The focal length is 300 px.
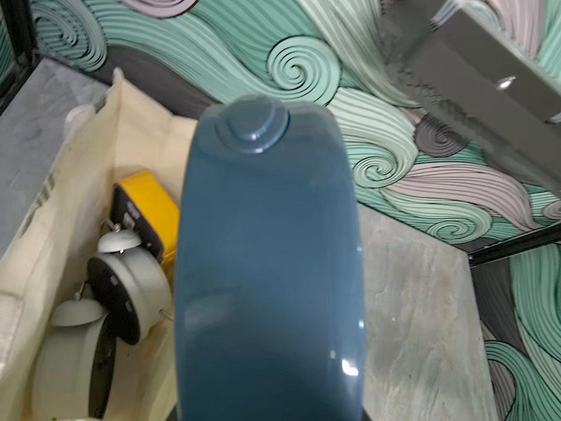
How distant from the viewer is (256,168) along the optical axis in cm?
6.8

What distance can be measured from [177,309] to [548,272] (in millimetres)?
999

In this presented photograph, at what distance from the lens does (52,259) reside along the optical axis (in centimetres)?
24.3

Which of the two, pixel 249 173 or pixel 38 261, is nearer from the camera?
pixel 249 173

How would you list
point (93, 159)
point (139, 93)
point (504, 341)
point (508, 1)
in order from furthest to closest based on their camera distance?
point (504, 341), point (508, 1), point (93, 159), point (139, 93)

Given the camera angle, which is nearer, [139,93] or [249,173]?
[249,173]

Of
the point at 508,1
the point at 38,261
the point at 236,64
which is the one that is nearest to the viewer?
the point at 38,261

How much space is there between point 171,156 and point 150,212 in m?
0.066

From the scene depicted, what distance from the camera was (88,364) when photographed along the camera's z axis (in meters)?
0.280

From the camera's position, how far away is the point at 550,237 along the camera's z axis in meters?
0.793

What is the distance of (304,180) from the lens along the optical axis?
0.219ft

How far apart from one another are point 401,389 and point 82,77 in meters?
0.830

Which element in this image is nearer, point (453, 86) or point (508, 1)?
point (453, 86)

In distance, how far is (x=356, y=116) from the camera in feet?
1.990

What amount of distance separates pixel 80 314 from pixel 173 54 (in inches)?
16.82

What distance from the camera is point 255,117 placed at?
0.070 metres

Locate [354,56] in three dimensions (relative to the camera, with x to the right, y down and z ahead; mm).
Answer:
(120, -236, 513)

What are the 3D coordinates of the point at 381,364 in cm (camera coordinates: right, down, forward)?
(20.0, 29.1, 60.4)

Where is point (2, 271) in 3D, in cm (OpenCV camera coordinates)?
(-18.0, 3.7, 18.3)

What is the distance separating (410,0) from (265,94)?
0.273 meters

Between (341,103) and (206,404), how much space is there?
0.586 meters

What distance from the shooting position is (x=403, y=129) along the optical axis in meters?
0.624

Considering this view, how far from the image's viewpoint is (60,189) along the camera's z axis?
0.763ft
